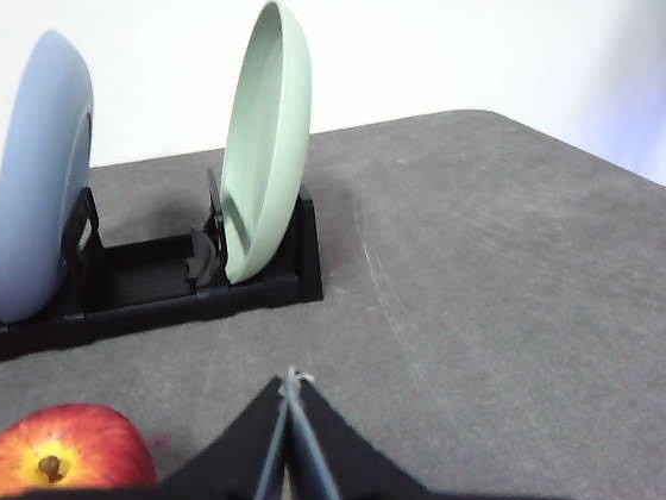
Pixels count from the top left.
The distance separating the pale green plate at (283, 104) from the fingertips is 208 mm.
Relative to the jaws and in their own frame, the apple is 86 mm left, 64 mm down and 60 mm forward.
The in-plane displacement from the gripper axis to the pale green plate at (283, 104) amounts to 6 mm left and 58 mm up.
